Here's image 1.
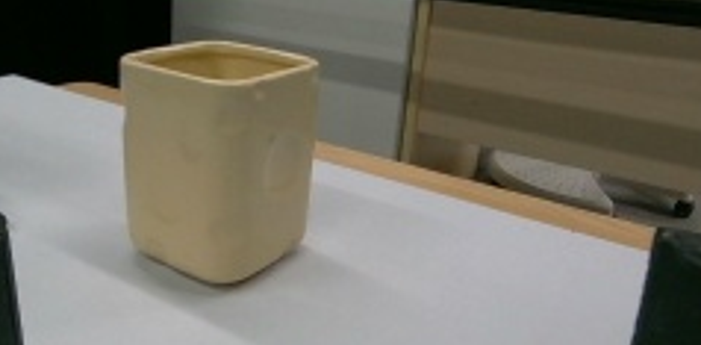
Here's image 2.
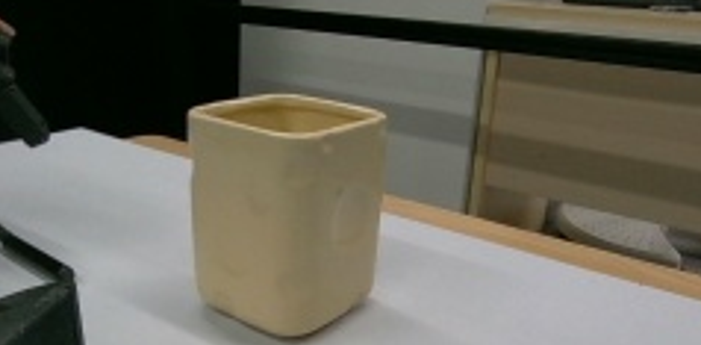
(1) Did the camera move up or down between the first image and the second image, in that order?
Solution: up
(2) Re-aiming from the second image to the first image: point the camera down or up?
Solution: down
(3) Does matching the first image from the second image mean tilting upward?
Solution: no
